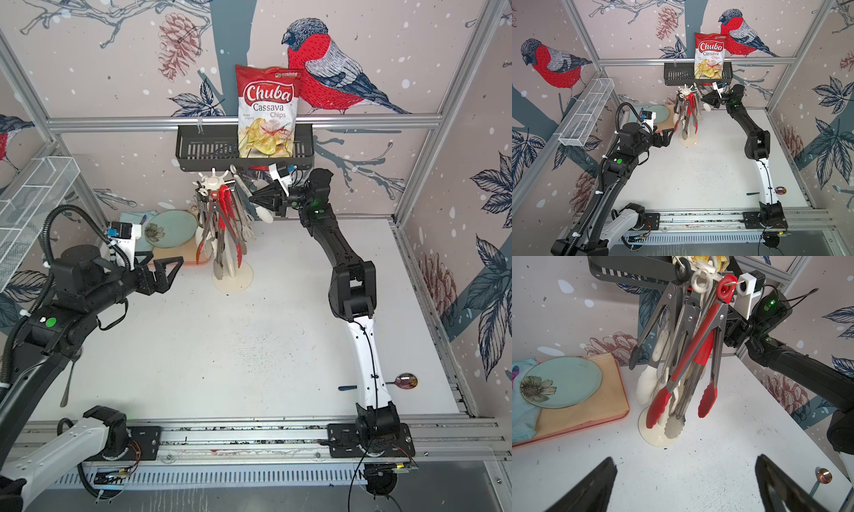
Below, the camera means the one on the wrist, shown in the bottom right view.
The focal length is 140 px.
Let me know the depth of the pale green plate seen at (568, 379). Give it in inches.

Maybe 18.0in.

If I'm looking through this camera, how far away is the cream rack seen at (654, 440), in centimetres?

Close to 43.2cm.

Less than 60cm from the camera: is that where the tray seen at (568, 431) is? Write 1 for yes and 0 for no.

1

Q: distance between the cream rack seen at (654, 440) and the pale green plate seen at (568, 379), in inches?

About 12.9in apart.

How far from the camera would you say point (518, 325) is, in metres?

It's about 0.392m away.

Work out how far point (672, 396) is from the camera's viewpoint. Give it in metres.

Its depth is about 0.284m.

